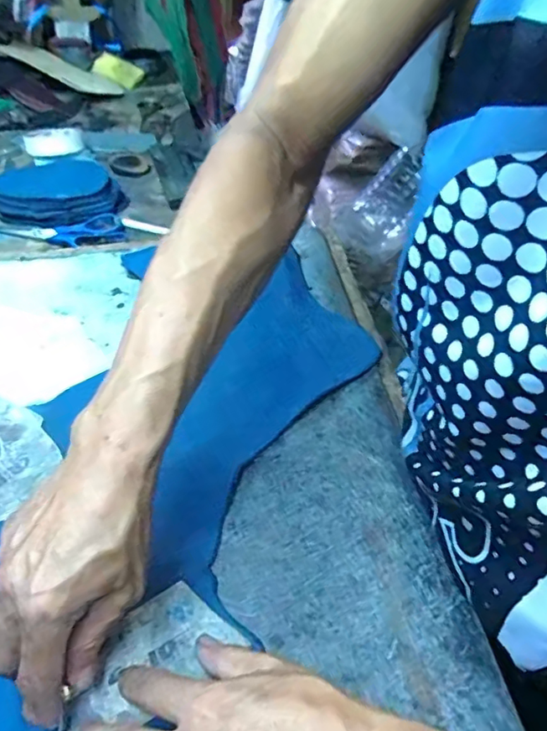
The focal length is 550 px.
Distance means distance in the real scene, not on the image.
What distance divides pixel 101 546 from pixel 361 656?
18.7 centimetres

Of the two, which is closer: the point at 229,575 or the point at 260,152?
the point at 260,152

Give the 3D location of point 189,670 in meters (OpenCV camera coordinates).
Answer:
(-0.052, 0.186, 0.337)

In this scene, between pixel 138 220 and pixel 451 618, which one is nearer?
pixel 451 618

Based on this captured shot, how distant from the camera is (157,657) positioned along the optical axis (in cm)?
34.1

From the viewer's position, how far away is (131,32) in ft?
3.695

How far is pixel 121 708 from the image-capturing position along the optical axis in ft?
1.054

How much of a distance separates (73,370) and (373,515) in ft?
0.930

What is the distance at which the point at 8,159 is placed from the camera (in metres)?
0.713

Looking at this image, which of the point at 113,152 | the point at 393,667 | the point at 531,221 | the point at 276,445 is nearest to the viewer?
the point at 531,221

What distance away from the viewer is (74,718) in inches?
12.31

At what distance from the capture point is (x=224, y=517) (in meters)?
0.407

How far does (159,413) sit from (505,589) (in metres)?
0.221

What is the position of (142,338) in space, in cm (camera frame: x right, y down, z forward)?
(-7.7, -1.6, 31.8)

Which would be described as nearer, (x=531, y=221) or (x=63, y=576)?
(x=531, y=221)

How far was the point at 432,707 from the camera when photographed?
1.120 feet

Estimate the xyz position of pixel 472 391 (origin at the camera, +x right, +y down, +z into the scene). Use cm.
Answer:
(9.7, 1.2, 27.3)

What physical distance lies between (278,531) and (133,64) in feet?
3.226

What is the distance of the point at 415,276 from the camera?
11.36 inches

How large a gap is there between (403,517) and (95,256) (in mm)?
410

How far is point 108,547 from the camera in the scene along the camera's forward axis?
280 mm

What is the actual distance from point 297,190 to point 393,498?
239mm

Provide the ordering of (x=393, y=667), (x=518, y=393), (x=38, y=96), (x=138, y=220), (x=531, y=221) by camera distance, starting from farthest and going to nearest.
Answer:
1. (x=38, y=96)
2. (x=138, y=220)
3. (x=393, y=667)
4. (x=518, y=393)
5. (x=531, y=221)
